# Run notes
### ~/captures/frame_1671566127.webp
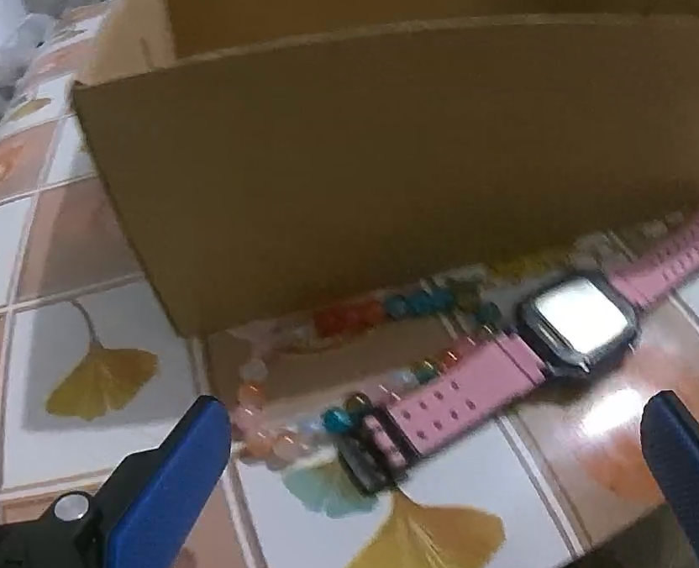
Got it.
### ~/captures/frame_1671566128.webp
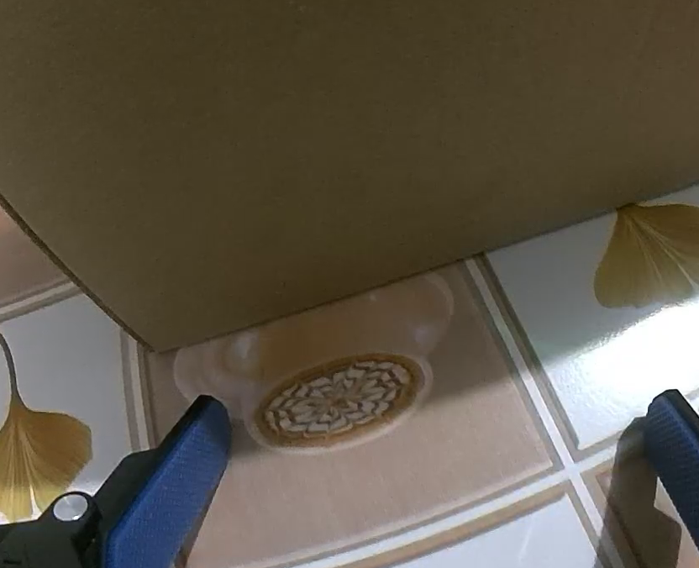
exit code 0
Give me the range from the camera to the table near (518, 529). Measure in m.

I'd say 0.100 m.

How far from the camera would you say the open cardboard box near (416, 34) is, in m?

I'd say 0.071 m.

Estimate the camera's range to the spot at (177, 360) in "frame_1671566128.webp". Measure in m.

Somewhere near 0.135 m.

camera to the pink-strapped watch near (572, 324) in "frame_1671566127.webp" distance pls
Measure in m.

Somewhere near 0.178 m.

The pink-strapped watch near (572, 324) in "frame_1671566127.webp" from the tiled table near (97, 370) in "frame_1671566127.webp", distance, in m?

About 0.191 m apart.

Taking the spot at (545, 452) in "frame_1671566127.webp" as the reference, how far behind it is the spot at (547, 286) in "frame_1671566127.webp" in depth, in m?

The spot at (547, 286) in "frame_1671566127.webp" sits 0.029 m further back.

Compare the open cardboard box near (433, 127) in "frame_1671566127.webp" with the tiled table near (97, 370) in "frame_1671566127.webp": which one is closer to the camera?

the open cardboard box

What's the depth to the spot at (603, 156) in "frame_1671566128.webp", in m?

Roughly 0.110 m from the viewpoint.

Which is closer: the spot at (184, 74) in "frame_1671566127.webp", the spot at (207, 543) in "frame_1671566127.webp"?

I'd say the spot at (184, 74) in "frame_1671566127.webp".

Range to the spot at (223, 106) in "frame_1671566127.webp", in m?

Close to 0.139 m.

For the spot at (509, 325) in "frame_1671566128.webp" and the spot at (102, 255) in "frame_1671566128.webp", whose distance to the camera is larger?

The spot at (509, 325) in "frame_1671566128.webp" is further.

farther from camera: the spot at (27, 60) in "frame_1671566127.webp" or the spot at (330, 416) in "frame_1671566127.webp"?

The spot at (27, 60) in "frame_1671566127.webp" is further away.

